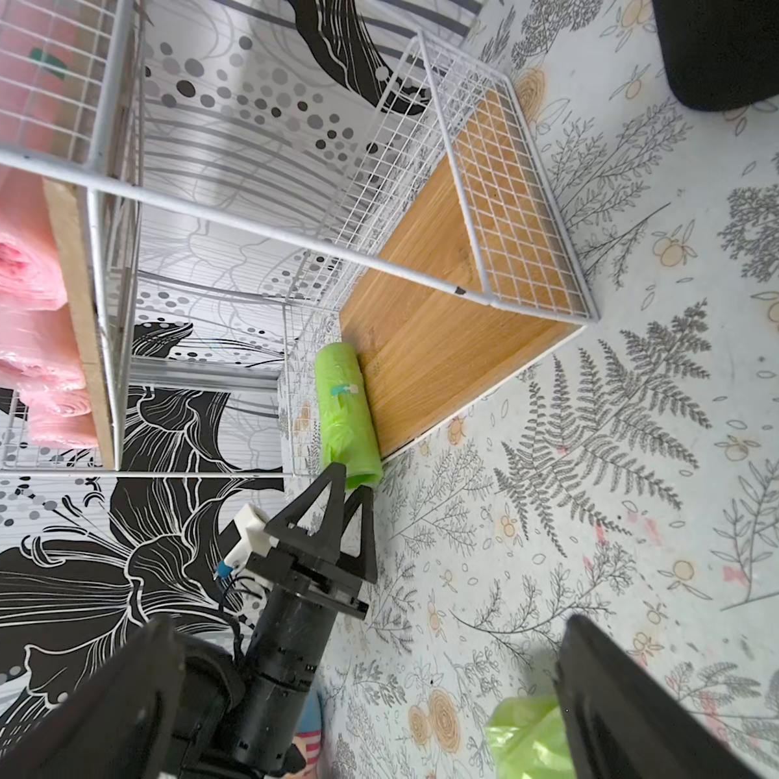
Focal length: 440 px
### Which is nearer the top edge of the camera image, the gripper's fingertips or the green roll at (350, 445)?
The green roll at (350, 445)

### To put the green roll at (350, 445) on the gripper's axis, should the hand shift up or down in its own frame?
Down

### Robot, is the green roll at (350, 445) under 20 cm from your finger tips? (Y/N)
N

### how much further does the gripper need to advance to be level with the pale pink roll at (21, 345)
Approximately 13.3 cm

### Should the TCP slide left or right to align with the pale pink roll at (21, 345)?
Left

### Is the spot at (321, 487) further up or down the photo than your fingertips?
Up

